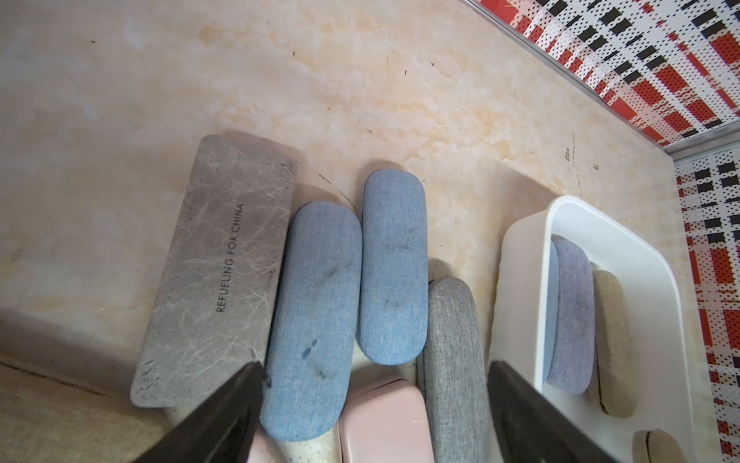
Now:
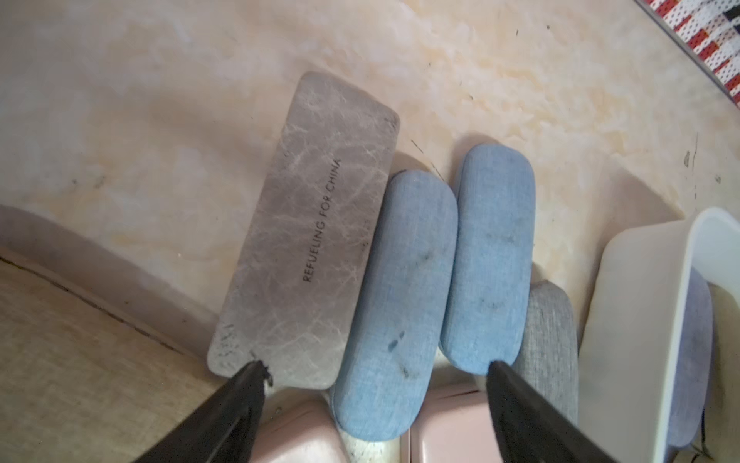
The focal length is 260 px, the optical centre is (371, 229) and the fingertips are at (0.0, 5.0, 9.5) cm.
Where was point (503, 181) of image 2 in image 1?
[396, 199]
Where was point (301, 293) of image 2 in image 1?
[215, 322]
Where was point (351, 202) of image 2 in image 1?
[256, 238]
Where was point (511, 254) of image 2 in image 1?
[407, 258]
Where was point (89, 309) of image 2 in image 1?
[10, 371]
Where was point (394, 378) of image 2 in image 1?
[311, 381]
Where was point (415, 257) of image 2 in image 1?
[320, 275]
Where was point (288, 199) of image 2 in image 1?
[197, 245]
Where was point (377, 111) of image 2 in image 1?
[274, 159]
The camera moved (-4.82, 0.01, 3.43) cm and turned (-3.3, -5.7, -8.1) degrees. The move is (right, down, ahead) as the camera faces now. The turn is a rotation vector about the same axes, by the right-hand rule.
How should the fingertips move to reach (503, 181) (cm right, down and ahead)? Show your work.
Same point in image 1: (396, 199)
Lens distortion: small
With the camera's turn undone = (396, 199) rotated by (3.3, 5.7, 8.1) degrees = (428, 189)
Disparity in x = 428 − 503 = -75 px
Pixels from centre = 428 − 371 = 57 px
Depth = (focal length × move right − pixels from centre × move ahead) / disparity = (260 × (-4.82) − 57 × 3.43) / (-75) = (-1253.2 − 195.51) / (-75) = -1448.71 / (-75) = 19.3 cm
Right of the camera ≈ 9.8 cm
Down from the camera ≈ -3.3 cm
From the fingertips = (right, down, depth) − fingertips = (9.8, -3.3, 19.3) − (0.0, 5.0, 9.5) = (9.8, -8.3, 9.8) cm
Is that point where the fingertips would close? no
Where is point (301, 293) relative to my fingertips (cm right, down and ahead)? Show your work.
Same point in image 1: (215, 322)
Lens distortion: small
With the camera's turn undone = (215, 322) rotated by (3.3, 5.7, 8.1) degrees = (241, 282)
Disparity in x = 241 − 301 = -60 px
Pixels from centre = 241 − 371 = -130 px
Depth = (focal length × move right − pixels from centre × move ahead) / disparity = (260 × (-4.82) − (-130) × 3.43) / (-60) = (-1253.2 − (-445.9)) / (-60) = -807.3 / (-60) = 13.5 cm
Right of the camera ≈ -3.6 cm
Down from the camera ≈ 3.1 cm
From the fingertips = (right, down, depth) − fingertips = (-3.6, 3.1, 13.5) − (0.0, 5.0, 9.5) = (-3.6, -1.9, 4.0) cm
Is that point where the fingertips would close? no
